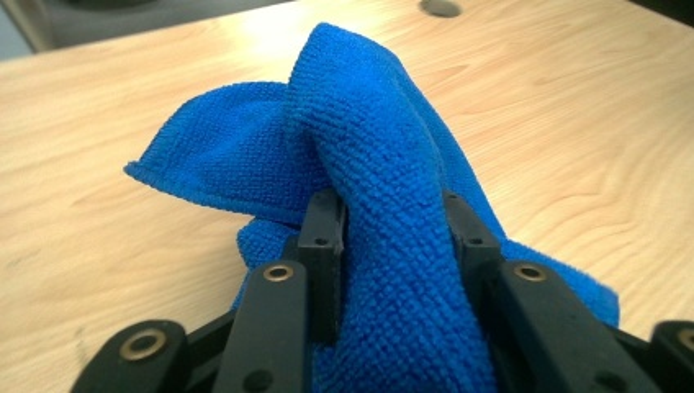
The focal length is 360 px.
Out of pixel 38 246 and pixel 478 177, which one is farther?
pixel 478 177

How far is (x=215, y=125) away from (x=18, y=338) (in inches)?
5.49

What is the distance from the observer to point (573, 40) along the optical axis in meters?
0.383

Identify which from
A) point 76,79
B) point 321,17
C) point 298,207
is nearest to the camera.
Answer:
point 298,207

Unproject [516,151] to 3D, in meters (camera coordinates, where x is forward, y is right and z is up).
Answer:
(0.264, 0.126, 0.034)

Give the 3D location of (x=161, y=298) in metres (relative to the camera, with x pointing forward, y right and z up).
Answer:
(0.177, -0.094, -0.051)

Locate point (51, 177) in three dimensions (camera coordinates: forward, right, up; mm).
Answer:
(219, -184, 12)

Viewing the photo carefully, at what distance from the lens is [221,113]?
13.4cm

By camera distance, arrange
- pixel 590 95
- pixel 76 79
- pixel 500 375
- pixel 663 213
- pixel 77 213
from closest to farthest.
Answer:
pixel 500 375 → pixel 77 213 → pixel 663 213 → pixel 76 79 → pixel 590 95

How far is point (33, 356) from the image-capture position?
15.8 centimetres

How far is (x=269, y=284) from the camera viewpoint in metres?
0.066

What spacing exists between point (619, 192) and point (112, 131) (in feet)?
1.173

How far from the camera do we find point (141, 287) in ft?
0.591

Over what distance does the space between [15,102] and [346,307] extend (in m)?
0.317

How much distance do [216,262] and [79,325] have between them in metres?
0.066

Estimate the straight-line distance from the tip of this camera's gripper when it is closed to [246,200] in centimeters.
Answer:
4.5

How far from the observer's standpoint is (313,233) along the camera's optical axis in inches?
3.13

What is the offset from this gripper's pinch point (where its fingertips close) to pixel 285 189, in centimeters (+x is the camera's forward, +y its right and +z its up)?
(0.2, -3.0, 1.0)

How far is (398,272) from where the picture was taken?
2.99 inches

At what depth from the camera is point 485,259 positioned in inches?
2.99

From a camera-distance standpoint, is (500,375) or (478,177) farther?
(478,177)

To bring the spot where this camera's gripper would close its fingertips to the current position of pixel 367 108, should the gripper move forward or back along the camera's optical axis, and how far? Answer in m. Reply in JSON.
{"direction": "back", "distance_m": 0.021}

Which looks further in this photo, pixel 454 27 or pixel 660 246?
pixel 454 27

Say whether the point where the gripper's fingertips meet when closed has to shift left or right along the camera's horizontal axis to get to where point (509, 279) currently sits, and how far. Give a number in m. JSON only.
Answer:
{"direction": "right", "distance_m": 0.021}

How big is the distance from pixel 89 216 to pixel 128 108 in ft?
0.325

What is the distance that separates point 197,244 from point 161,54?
20.4cm

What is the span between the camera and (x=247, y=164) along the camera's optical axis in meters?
0.118
